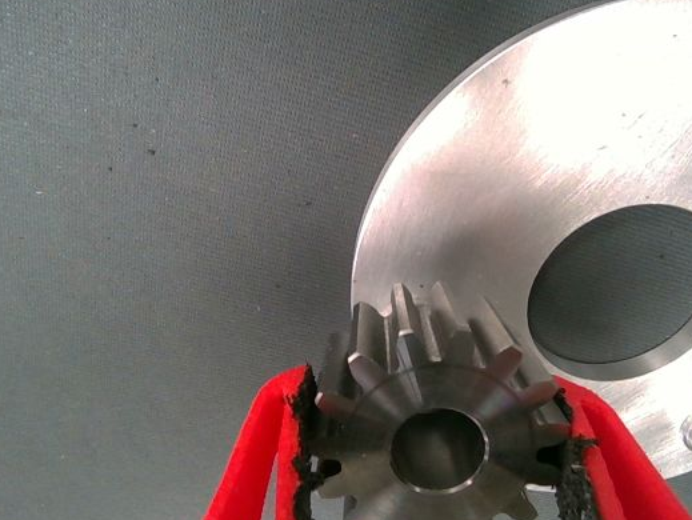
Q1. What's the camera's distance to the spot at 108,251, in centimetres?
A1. 13 cm

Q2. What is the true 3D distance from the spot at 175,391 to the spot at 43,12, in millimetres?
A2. 95 mm

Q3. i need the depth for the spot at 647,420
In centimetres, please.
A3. 14 cm

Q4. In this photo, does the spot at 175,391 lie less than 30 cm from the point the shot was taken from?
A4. Yes

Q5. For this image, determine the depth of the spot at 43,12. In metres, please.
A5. 0.11 m

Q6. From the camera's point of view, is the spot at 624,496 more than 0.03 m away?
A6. Yes

